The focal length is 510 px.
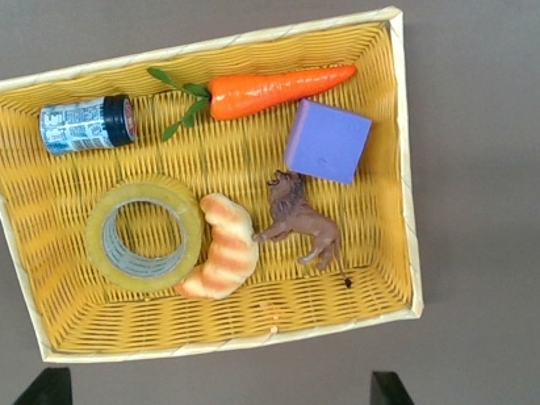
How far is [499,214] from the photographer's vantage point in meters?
0.541

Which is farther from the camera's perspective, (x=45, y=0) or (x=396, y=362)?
(x=396, y=362)

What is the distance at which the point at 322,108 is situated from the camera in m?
0.452

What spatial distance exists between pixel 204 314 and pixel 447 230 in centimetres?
27.3

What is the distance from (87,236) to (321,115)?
0.249m

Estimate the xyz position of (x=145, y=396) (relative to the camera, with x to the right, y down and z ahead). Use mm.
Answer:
(-147, 229, 597)

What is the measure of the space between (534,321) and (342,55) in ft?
1.205

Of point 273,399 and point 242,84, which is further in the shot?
point 273,399

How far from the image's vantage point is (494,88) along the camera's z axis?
508 millimetres

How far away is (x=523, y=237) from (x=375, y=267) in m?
0.164

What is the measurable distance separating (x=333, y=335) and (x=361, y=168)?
7.67 inches

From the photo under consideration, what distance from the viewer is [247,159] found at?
0.521 m

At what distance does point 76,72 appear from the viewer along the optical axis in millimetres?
436

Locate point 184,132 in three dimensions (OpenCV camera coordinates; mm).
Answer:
(-86, -71, 511)

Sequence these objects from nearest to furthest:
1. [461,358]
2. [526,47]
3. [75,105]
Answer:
[75,105] → [526,47] → [461,358]

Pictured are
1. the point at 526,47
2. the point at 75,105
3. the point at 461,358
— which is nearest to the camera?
the point at 75,105

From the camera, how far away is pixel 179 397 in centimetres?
59.8

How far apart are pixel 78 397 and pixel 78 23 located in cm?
42.2

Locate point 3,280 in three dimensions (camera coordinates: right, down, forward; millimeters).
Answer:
(-296, 87, 555)

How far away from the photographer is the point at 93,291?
559 mm

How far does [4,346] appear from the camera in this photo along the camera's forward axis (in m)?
0.576

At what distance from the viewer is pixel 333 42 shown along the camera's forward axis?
45.5 cm
